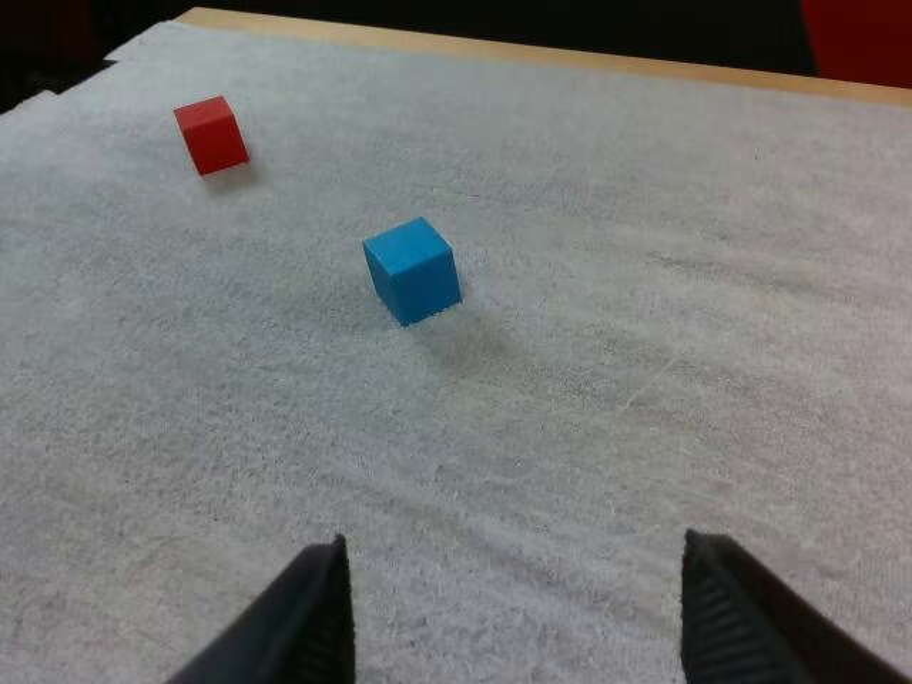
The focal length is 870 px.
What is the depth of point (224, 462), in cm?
44.6
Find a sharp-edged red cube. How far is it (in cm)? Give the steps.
Position in the image: (207, 121)
Endpoints: (199, 101), (223, 167)
Span in the image = √((223 − 199)² + (167 − 101)²) = 70 px
Real span ≈ 5.2 cm
Depth = focal length × real span / span in the image = 870 × 5.2 / 70 = 64.6 cm
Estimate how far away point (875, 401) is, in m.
0.424
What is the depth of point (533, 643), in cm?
35.2
